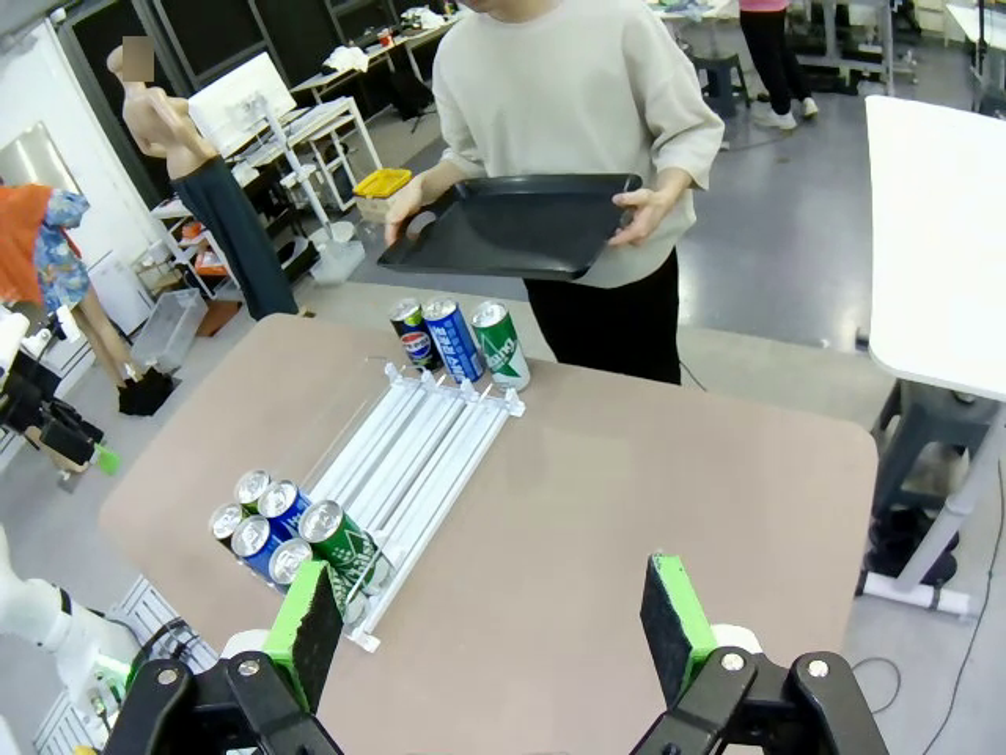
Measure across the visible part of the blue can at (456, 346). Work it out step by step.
Physical size ~ 12.8 cm
Opposite edges: (436, 299), (470, 379)
Size in pixels = sqrt((470 - 436)**2 + (379 - 299)**2) = 87 px
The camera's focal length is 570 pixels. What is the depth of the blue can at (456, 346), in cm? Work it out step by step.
Depth = focal length * physical size / size in pixels = 570 * 12.8 / 87 = 83.9 cm
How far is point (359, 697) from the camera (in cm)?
55.0
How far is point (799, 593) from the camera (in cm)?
49.7
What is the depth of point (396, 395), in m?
0.863
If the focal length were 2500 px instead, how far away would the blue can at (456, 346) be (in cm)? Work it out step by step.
Depth = focal length * physical size / size in pixels = 2500 * 12.8 / 87 = 367.8 cm
